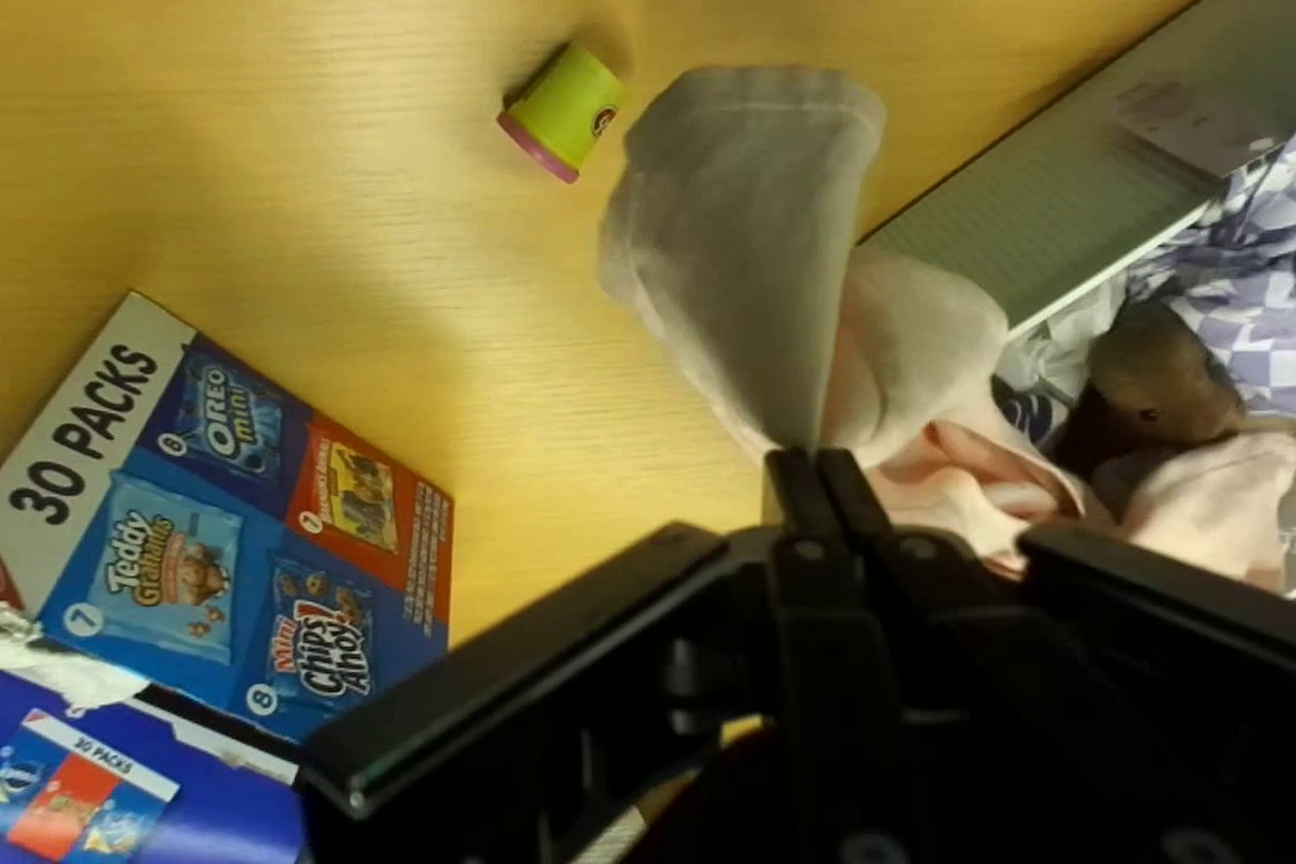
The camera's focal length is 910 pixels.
Judging by the image, how wide do you think the spice cup at (569, 109) is?
(a) 0.01 m
(b) 0.06 m
(c) 0.02 m
(d) 0.03 m

b

How far into the scene is the spice cup at (569, 109), counting from the camera?
(a) 1.11 m
(b) 0.71 m
(c) 0.29 m
(d) 0.45 m

d

